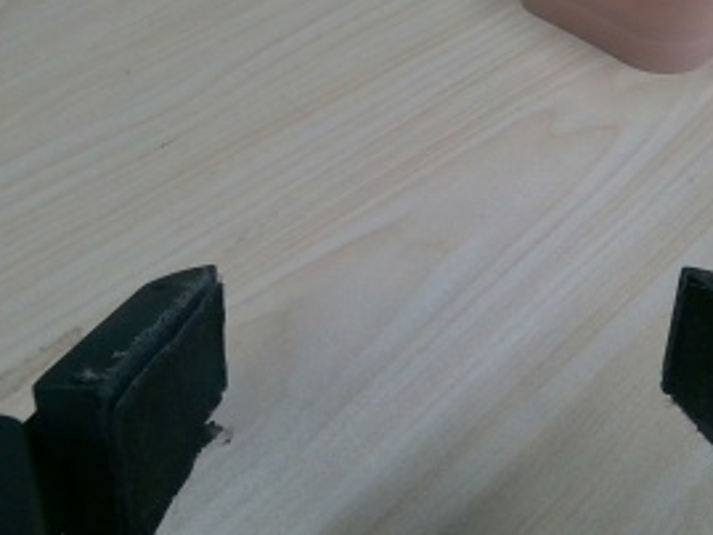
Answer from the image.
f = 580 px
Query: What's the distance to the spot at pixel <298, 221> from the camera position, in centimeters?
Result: 19.4 cm
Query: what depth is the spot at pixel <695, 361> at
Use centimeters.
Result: 8.8 cm
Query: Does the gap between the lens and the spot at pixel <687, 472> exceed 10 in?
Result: no
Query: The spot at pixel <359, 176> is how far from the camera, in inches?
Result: 8.0 in
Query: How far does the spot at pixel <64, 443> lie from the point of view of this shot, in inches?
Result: 2.6 in
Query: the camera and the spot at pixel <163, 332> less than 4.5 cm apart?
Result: no
